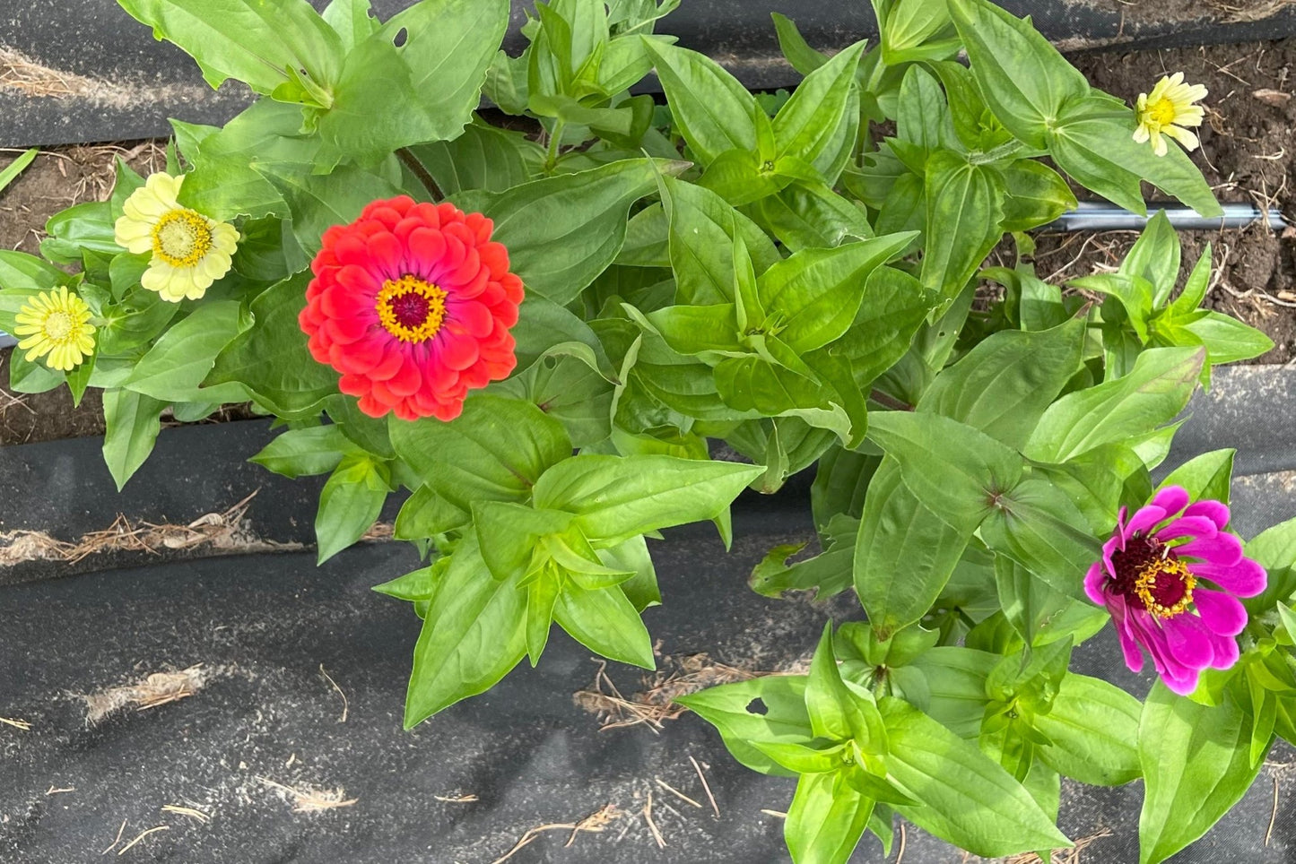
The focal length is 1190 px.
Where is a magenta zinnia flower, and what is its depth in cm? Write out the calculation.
Pixel: (1176, 587)
Opposite edges: (1165, 488), (1186, 693)
Size in pixels = √((1186 − 1165)² + (693 − 488)²) = 206 px
True size ≈ 7.1 cm
Distance = focal length × true size / size in pixels = 1190 × 7.1 / 206 = 41.0 cm
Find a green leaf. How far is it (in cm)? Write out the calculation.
Pixel: (640, 491)
Opposite edges: (536, 496), (762, 470)
Size in pixels = √((762 − 536)² + (496 − 470)²) = 227 px
True size ≈ 8.6 cm
Distance = focal length × true size / size in pixels = 1190 × 8.6 / 227 = 45.1 cm
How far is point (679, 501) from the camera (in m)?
0.448
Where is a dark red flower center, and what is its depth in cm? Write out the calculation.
Pixel: (1152, 576)
Opposite edges: (1116, 550), (1187, 605)
Size in pixels = √((1187 − 1116)² + (605 − 550)²) = 90 px
True size ≈ 3.1 cm
Distance = focal length × true size / size in pixels = 1190 × 3.1 / 90 = 41.0 cm
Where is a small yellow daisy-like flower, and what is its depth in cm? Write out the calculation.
Pixel: (174, 240)
Opposite edges: (134, 192), (210, 285)
Size in pixels = √((210 − 134)² + (285 − 192)²) = 120 px
True size ≈ 5.4 cm
Distance = focal length × true size / size in pixels = 1190 × 5.4 / 120 = 53.5 cm
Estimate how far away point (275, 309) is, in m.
0.439
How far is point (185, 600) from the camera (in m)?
0.778
